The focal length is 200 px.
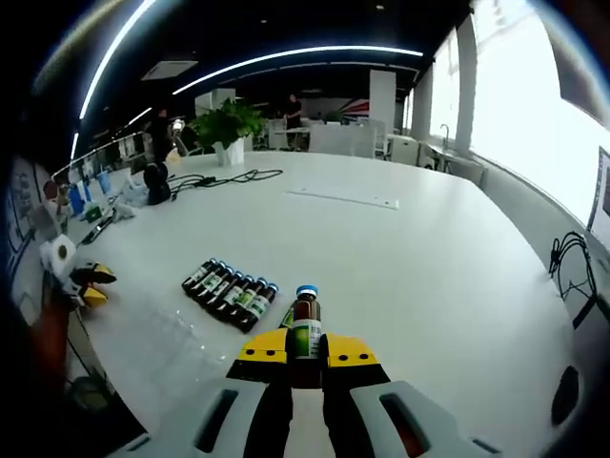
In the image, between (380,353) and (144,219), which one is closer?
(380,353)

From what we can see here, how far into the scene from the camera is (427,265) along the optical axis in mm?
292

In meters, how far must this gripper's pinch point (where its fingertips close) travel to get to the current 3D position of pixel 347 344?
0.042

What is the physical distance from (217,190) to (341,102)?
6002 mm

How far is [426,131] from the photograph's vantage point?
11.601 ft

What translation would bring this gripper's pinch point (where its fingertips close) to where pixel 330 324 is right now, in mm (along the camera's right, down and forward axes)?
(7, 49, 84)

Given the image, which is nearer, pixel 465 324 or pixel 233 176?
pixel 465 324

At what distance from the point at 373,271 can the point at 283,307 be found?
14.1 centimetres

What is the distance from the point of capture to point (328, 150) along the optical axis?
52.48 inches

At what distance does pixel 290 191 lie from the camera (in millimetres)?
558

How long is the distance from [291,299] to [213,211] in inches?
13.50

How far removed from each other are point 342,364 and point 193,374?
0.590ft

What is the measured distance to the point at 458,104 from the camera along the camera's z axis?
6.035 ft

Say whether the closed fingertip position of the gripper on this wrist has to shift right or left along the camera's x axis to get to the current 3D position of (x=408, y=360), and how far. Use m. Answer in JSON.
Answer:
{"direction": "right", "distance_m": 0.088}

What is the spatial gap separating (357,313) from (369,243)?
153 millimetres

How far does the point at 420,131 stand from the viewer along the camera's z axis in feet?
12.826

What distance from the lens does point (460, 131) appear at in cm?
183.7

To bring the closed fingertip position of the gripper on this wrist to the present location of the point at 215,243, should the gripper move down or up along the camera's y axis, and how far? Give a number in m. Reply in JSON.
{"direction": "up", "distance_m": 0.036}

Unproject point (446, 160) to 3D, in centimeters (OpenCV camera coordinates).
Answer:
(113.9, -62.4, 137.5)

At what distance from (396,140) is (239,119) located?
261.9cm

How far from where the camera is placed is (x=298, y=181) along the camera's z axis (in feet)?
2.077

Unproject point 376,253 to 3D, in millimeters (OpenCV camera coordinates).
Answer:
(105, 34, 323)

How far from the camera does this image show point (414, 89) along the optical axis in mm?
4204

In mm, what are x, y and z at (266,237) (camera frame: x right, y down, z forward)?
(-88, 7, 363)

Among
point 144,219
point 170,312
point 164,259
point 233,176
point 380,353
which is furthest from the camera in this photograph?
point 233,176

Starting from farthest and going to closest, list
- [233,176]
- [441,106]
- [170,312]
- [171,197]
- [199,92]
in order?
[199,92] > [441,106] > [233,176] > [171,197] > [170,312]
